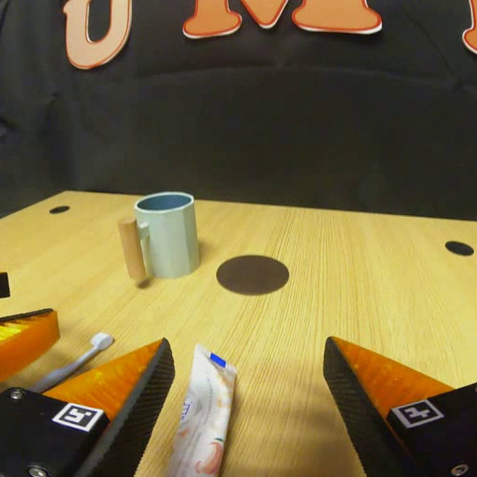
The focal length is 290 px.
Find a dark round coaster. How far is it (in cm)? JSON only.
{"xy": [252, 275], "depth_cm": 35.6}
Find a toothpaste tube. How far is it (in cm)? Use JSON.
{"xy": [201, 428], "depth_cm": 14.5}
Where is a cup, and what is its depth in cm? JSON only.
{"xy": [168, 233], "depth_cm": 32.5}
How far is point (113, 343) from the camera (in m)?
0.239
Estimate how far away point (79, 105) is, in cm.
60.1
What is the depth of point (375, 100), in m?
0.407
